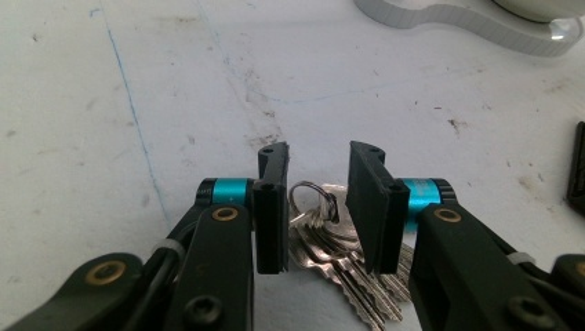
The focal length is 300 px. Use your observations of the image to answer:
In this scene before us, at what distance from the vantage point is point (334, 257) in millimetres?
99

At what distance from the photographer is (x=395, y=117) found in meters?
0.171

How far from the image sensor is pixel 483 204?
0.149 metres

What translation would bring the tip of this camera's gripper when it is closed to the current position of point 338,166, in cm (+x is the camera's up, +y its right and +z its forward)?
(0.6, 1.2, 2.9)

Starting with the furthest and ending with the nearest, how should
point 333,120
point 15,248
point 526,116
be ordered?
point 526,116
point 333,120
point 15,248

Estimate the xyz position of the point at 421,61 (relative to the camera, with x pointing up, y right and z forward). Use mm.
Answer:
(74, 93, 212)

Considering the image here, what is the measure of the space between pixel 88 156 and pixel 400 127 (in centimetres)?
15.1

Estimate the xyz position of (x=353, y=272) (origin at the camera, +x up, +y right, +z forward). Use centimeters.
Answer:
(-3.5, 2.0, 9.8)

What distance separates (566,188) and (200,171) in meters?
0.202

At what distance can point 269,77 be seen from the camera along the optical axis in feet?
0.542

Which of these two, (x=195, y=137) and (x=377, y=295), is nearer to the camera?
(x=377, y=295)

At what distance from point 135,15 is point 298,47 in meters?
0.096

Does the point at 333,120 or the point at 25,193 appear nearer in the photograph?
the point at 25,193

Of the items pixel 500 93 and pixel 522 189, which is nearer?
pixel 522 189

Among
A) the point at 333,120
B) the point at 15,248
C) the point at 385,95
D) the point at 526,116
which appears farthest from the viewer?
the point at 526,116

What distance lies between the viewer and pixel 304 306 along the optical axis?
103mm

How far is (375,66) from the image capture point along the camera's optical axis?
0.195 m

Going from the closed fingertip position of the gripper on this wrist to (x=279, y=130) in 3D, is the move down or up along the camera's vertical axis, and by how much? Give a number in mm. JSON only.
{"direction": "up", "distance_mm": 23}

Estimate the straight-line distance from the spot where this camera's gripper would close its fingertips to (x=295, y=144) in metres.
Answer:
0.036

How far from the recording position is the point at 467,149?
170 millimetres

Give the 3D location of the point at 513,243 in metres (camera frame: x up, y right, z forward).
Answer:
(-0.037, 0.105, 0.140)

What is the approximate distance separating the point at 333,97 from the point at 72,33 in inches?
5.46

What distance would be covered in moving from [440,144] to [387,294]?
0.103 m

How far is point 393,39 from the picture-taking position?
22.0cm

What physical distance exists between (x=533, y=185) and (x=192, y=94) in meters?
0.190

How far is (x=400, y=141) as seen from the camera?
0.161m

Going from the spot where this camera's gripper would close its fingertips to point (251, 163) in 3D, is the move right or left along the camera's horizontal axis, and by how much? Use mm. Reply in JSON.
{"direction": "left", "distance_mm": 28}
